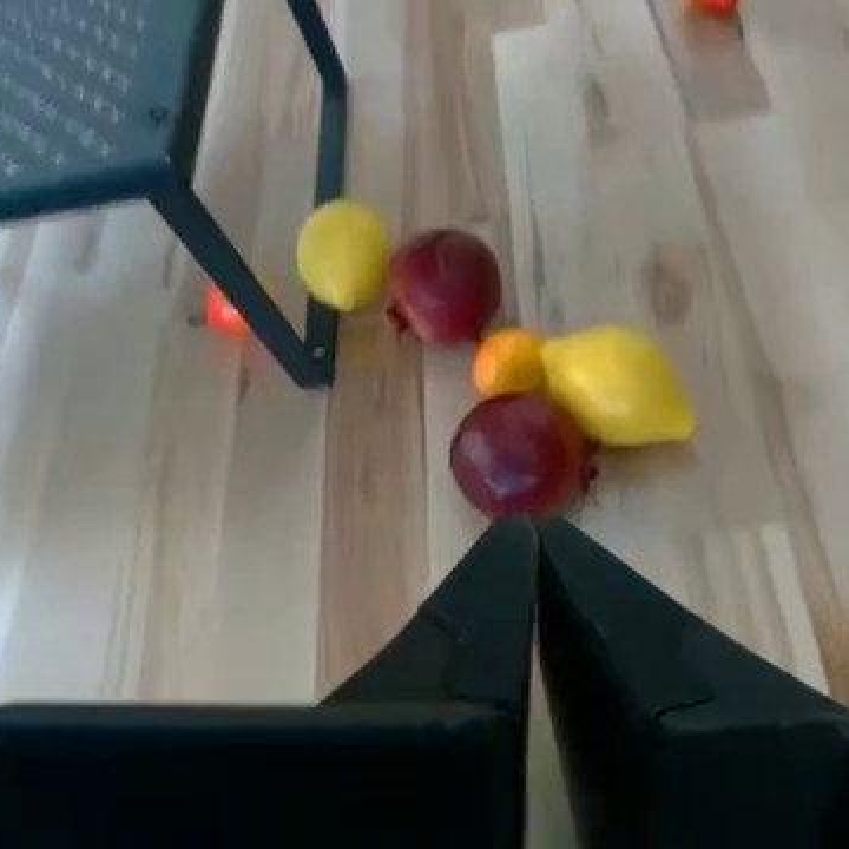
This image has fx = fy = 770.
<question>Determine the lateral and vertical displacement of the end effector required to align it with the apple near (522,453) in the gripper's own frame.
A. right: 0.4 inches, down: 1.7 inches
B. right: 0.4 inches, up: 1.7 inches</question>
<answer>A</answer>
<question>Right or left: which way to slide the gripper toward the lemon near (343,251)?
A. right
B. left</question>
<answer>B</answer>
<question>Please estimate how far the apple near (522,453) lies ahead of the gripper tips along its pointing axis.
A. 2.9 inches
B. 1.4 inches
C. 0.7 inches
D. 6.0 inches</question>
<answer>D</answer>
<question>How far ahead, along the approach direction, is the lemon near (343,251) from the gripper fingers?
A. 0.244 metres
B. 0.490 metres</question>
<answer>A</answer>
